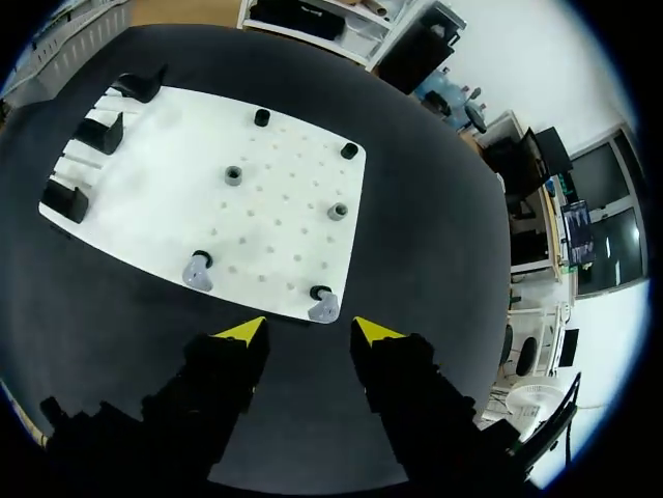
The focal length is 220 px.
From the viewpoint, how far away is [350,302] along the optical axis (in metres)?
0.164

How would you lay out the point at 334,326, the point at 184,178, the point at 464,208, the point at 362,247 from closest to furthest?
the point at 184,178 → the point at 334,326 → the point at 362,247 → the point at 464,208

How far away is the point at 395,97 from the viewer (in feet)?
0.834

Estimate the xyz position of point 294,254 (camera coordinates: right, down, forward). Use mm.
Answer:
(-16, 9, 150)

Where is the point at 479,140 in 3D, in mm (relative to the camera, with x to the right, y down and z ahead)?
(1980, -1243, 1929)

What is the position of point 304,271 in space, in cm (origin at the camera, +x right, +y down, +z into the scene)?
(-0.9, 2.0, 15.1)

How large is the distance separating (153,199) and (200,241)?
0.049 metres

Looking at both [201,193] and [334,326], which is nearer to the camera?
[201,193]

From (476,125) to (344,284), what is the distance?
6.915 ft

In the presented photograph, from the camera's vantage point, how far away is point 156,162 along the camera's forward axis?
0.125m

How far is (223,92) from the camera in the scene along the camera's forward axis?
161mm

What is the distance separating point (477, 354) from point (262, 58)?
1.566 ft

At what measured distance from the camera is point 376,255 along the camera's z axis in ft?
0.595

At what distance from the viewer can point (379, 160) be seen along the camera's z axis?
0.680 ft

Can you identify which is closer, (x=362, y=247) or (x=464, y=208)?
(x=362, y=247)

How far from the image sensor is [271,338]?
0.139 m

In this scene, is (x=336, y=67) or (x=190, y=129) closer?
(x=190, y=129)

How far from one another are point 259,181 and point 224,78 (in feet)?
0.451

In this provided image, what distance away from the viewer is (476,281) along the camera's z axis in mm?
235

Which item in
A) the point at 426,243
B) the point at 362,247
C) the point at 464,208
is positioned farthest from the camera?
the point at 464,208

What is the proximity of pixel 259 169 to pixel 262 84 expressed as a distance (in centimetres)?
11.2

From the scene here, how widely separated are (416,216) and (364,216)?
6.8 centimetres

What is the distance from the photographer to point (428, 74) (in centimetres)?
127.8
